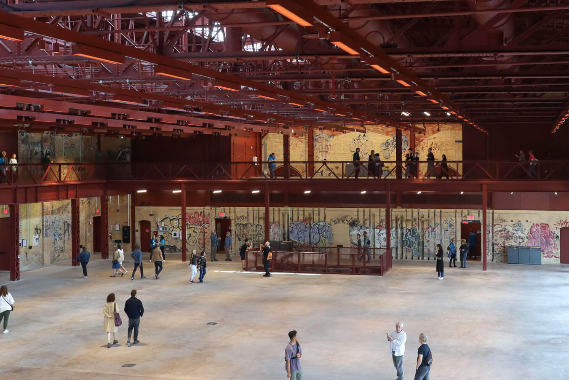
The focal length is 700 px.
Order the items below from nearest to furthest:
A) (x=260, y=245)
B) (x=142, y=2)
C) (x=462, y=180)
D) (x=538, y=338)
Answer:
1. (x=142, y=2)
2. (x=538, y=338)
3. (x=462, y=180)
4. (x=260, y=245)

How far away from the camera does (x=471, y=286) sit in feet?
95.6

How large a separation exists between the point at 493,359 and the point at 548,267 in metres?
19.5

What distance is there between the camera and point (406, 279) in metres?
31.3

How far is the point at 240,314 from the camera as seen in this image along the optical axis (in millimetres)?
23374

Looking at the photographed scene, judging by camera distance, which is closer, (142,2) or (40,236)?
(142,2)

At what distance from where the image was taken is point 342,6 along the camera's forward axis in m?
12.7

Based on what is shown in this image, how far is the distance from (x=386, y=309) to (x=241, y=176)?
1806cm

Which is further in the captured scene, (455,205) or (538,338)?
(455,205)

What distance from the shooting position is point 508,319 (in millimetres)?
22281

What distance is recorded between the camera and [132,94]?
18485 mm

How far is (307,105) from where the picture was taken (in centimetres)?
2334

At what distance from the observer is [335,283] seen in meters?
30.4

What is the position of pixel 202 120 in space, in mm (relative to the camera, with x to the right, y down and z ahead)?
(-3340, -2832, 28494)

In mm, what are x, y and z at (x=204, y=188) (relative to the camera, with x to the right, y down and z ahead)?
(-4233, -78, 37286)

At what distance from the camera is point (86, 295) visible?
27049mm

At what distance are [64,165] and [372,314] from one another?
21.5 m

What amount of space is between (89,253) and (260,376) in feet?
82.3

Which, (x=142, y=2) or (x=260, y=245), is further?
(x=260, y=245)

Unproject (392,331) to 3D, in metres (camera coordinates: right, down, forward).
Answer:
(3.13, 4.09, 20.46)

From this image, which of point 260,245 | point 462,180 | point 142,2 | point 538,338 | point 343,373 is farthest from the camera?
point 260,245

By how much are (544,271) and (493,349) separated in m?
16.9

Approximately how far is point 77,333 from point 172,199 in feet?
65.9
